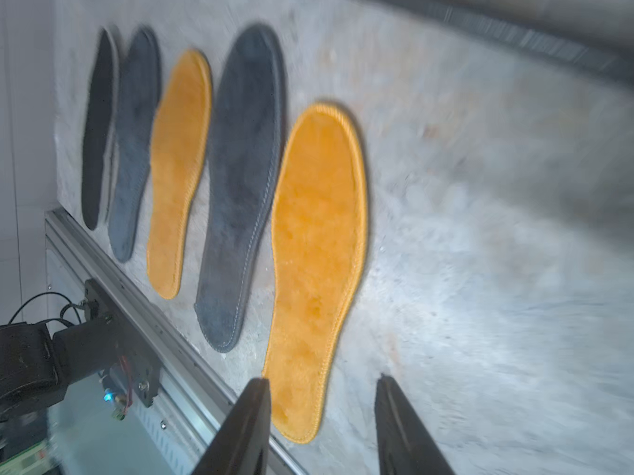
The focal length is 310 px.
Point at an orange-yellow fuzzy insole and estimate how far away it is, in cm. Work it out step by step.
Location: (319, 214)
Opposite edges: (307, 442), (325, 104)
Apparent size = √((325 - 307)² + (442 - 104)²) = 338 px
True size ≈ 23.6 cm
Distance from the camera = focal length × true size / apparent size = 310 × 23.6 / 338 = 21.6 cm
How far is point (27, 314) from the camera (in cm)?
63.5
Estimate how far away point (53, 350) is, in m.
0.360
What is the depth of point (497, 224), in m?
0.153
